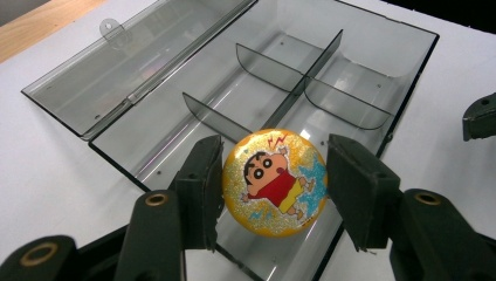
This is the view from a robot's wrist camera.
Input: For my lab report, what is the width of the round yellow glitter badge @ x=274, y=173?
(a) 0.7 inches (b) 1.4 inches
Output: (b)
Input: I want to know how far the round yellow glitter badge @ x=274, y=173 is from the camera.
(a) 10.8 inches (b) 19.1 inches (c) 3.5 inches (d) 6.1 inches
Output: (c)
